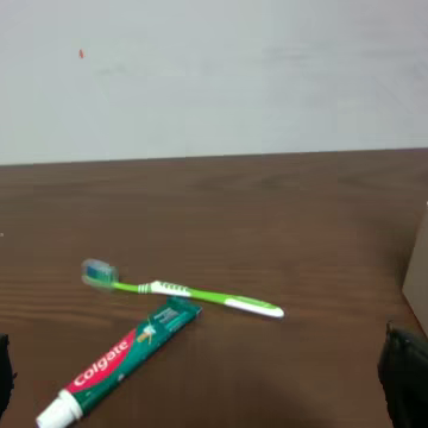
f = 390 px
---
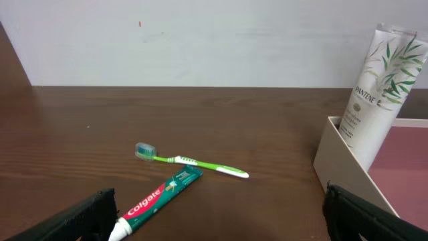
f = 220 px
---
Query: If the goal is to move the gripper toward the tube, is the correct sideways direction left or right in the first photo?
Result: left
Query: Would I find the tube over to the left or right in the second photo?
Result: right
